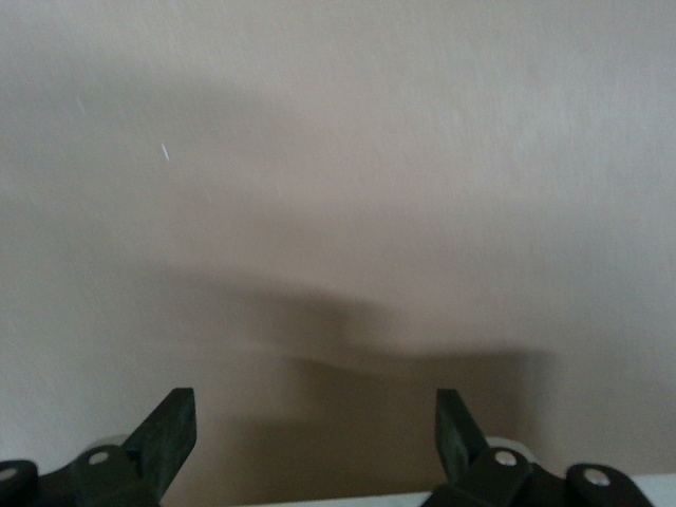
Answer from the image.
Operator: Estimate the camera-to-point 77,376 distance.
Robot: 19.8 centimeters
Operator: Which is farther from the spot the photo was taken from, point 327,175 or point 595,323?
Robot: point 595,323
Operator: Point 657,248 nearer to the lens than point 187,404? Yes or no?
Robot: no
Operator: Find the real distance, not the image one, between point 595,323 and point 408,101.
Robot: 14.0 centimeters
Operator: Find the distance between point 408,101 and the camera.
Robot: 16.1 centimeters
